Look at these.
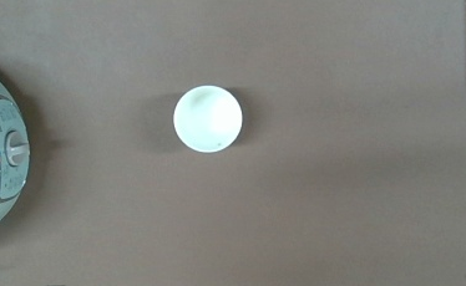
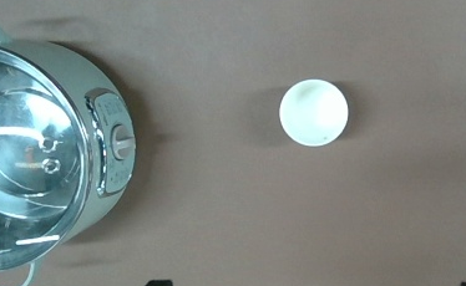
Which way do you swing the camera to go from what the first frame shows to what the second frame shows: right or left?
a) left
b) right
a) left
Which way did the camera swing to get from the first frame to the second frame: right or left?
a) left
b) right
a) left
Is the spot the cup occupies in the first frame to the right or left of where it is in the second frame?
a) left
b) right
a) left
